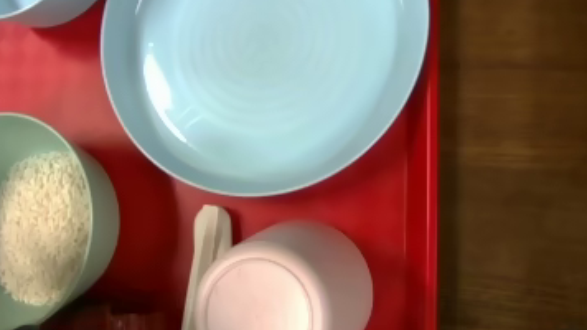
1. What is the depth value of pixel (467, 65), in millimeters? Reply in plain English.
The distance from the camera to pixel (467, 65) is 284 mm.
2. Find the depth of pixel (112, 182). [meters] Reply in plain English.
Pixel (112, 182) is at a depth of 0.325 m.
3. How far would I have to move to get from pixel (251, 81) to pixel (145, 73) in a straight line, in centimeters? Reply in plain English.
The straight-line distance between pixel (251, 81) and pixel (145, 73) is 6.6 cm.
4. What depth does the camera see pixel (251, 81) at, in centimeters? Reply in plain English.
Measured from the camera, pixel (251, 81) is 30.7 cm away.
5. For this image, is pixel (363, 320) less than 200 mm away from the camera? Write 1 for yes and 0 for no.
0
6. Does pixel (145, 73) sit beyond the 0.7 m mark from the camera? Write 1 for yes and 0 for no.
0
